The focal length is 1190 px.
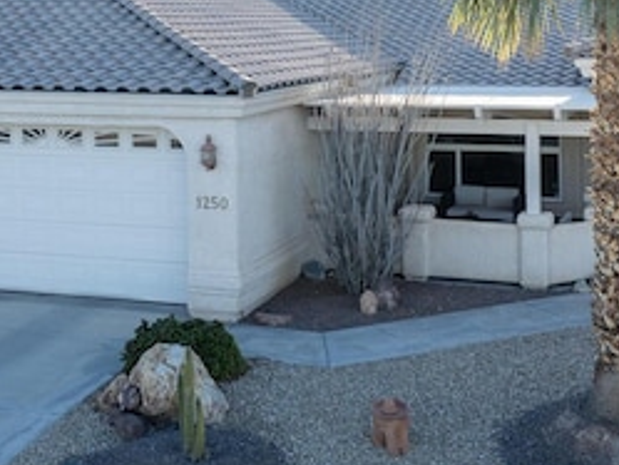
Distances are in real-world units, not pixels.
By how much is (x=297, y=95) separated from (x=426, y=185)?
3244 mm

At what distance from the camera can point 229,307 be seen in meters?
16.2

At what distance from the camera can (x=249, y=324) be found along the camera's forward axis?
52.9 feet

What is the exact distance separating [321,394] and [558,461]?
3012 millimetres

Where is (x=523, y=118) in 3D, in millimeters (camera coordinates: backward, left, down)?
(-18318, -3247, -1743)

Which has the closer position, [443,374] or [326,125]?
[443,374]

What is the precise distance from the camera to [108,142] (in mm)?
17060

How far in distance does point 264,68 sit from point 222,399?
6.81 meters

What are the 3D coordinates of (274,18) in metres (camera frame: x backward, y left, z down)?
(-23.23, 0.69, -4.17)

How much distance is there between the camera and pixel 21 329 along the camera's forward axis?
15.7m

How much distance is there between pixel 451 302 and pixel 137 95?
5.43 meters

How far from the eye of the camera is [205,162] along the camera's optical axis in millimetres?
15992

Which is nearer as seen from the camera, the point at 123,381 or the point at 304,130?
the point at 123,381

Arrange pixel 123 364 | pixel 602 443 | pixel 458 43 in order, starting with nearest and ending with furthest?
pixel 602 443 → pixel 123 364 → pixel 458 43

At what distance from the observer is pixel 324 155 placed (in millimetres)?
18163

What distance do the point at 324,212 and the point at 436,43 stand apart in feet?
20.8

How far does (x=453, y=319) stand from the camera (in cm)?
1651

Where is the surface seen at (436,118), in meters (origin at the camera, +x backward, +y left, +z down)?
(-18.48, -1.95, -1.76)

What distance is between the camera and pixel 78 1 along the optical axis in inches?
766

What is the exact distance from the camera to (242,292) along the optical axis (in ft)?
53.4

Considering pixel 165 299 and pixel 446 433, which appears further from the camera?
pixel 165 299

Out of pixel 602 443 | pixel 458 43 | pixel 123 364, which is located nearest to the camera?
pixel 602 443

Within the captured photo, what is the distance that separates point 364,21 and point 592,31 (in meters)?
14.8
